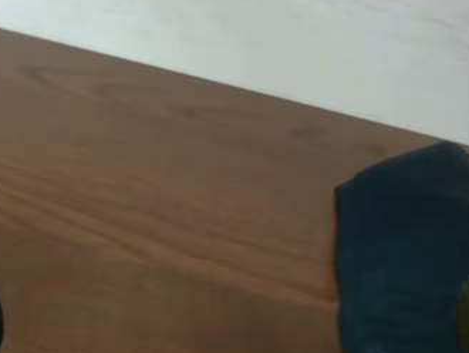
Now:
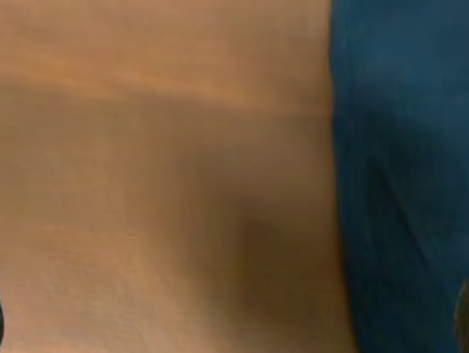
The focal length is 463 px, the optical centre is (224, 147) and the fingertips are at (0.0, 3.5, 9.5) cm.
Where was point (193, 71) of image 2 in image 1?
[212, 253]
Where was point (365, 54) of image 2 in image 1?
[368, 263]
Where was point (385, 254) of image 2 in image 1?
out of view
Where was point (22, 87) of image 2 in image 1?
[55, 235]
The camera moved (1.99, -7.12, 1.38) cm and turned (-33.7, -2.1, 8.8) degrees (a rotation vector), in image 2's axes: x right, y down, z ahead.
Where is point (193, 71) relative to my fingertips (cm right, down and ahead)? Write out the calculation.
In image 1: (212, 253)
Lens distortion: small
Without the rotation = (212, 253) rotated by (33.7, 2.1, -8.8) degrees = (224, -29)
Disparity in y = -29 - 71 = -100 px
Pixels from centre = -29 - 147 = -176 px
Depth = (focal length × move down - pixels from centre × move ahead) / disparity = (463 × (-7.12) - (-176) × 1.38) / (-100) = (-3296.56 - (-242.88)) / (-100) = -3053.68 / (-100) = 30.5 cm
Right of the camera = (x - centre x) × depth / focal length = (193 - 224) × 30.5 / 463 = -2.0 cm
Down from the camera = (y - centre y) × depth / focal length = (71 - 147) × 30.5 / 463 = -5.0 cm
From the fingertips = (right, down, depth) - fingertips = (-2.0, -5.0, 30.5) - (0.0, 3.5, 9.5) = (-2.0, -8.5, 21.0) cm
Between the fingers? no
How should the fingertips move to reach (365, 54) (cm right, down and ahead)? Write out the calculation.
In image 1: (368, 263)
Lens distortion: small
Without the rotation = (368, 263) rotated by (33.7, 2.1, -8.8) degrees = (389, -45)
Disparity in y = -45 - 54 = -99 px
Pixels from centre = -45 - 147 = -192 px
Depth = (focal length × move down - pixels from centre × move ahead) / disparity = (463 × (-7.12) - (-192) × 1.38) / (-99) = (-3296.56 - (-264.96)) / (-99) = -3031.6 / (-99) = 30.6 cm
Right of the camera = (x - centre x) × depth / focal length = (365 - 224) × 30.6 / 463 = 9.3 cm
Down from the camera = (y - centre y) × depth / focal length = (54 - 147) × 30.6 / 463 = -6.1 cm
From the fingertips = (right, down, depth) - fingertips = (9.3, -6.1, 30.6) - (0.0, 3.5, 9.5) = (9.3, -9.6, 21.1) cm
Between the fingers? no
